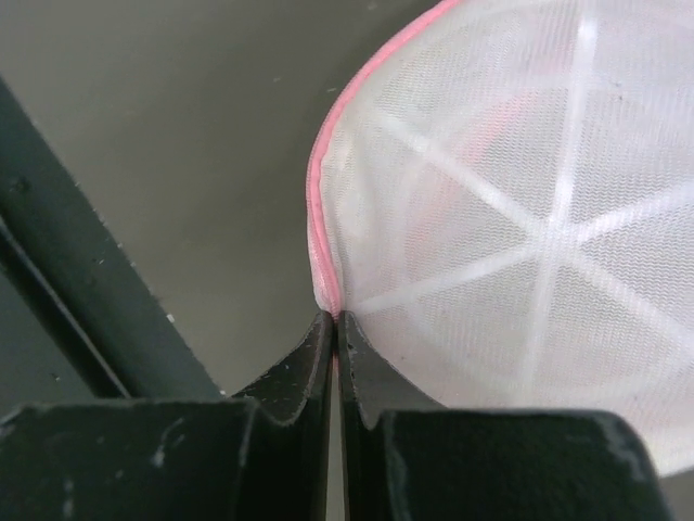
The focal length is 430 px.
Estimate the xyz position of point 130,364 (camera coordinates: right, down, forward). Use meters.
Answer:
(-0.093, 0.043, 0.181)

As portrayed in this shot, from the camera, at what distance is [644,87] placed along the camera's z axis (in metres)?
0.172

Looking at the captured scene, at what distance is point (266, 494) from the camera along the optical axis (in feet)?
0.117

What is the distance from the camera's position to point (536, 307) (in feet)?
0.573

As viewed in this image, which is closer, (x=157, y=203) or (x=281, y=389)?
(x=281, y=389)

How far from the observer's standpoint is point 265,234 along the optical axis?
0.180 metres

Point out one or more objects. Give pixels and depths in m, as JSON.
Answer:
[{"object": "bag", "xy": [521, 217], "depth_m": 0.175}]

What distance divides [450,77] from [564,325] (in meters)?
0.112

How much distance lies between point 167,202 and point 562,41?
0.175 meters

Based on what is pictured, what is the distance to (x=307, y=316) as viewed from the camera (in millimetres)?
184

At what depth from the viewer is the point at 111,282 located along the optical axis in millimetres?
177

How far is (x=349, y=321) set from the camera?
129mm

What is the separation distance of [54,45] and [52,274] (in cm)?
9.2

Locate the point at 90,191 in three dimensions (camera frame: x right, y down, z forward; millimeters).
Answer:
(-104, -29, 171)

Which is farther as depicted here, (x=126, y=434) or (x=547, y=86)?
(x=547, y=86)

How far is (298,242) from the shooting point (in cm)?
18.2

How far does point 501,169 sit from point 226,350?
0.452ft

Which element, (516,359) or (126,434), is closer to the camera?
(126,434)
